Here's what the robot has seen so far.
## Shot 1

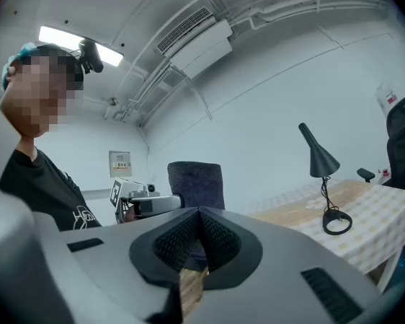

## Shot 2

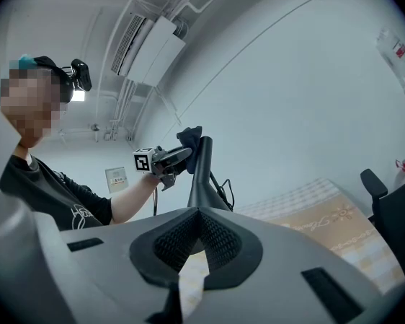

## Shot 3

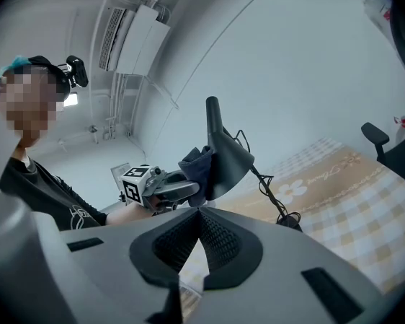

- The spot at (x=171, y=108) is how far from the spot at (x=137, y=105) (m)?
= 1.2
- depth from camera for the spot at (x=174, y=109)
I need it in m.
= 1.5
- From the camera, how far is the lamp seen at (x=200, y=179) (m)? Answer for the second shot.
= 0.3
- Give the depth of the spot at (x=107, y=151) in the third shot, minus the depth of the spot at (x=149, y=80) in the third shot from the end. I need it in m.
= 0.6
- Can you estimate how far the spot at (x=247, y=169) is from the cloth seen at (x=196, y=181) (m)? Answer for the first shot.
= 1.3
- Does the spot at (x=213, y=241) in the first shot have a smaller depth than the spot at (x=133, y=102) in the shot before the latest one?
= Yes
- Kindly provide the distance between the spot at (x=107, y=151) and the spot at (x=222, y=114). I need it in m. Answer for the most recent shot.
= 2.8
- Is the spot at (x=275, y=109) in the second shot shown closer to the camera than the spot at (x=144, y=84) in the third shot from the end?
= Yes
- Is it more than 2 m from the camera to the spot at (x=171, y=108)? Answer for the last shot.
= No
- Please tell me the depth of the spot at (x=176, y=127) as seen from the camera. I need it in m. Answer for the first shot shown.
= 2.0
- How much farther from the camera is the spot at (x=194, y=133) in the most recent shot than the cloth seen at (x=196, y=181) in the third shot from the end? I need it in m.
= 1.3
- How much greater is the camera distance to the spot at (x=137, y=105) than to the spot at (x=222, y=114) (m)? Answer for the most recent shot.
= 0.9
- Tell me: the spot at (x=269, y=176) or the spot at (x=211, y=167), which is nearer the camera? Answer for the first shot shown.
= spot at (x=211, y=167)
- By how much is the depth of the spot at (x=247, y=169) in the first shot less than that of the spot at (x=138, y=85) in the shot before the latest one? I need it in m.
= 0.4
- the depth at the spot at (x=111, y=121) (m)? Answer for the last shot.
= 1.9
